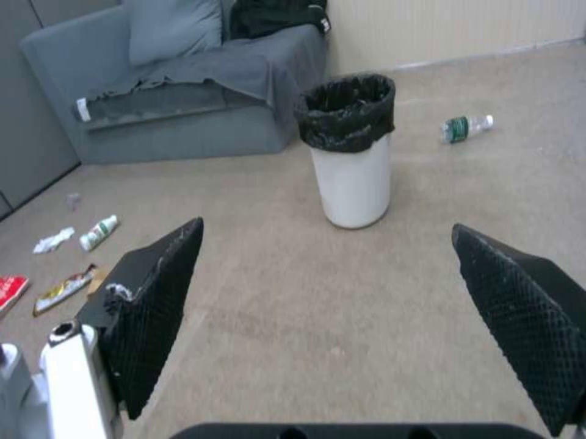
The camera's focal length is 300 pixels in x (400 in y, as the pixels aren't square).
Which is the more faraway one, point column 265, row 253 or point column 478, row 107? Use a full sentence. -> Depth comparison of point column 265, row 253 and point column 478, row 107: the farther is point column 478, row 107.
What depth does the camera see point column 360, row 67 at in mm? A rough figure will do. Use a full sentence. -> The estimated depth of point column 360, row 67 from the camera is 1755 mm.
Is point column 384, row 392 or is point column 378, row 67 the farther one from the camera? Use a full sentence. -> Of the pair point column 384, row 392 and point column 378, row 67, the one farther out is point column 378, row 67.
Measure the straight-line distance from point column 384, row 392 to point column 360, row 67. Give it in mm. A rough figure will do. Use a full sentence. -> The distance from point column 384, row 392 to point column 360, row 67 is 1552 mm.
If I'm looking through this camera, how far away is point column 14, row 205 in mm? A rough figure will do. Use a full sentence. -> Seen from the camera, point column 14, row 205 lies at a depth of 1581 mm.
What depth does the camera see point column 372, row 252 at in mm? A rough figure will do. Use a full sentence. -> Point column 372, row 252 has a depth from the camera of 758 mm.
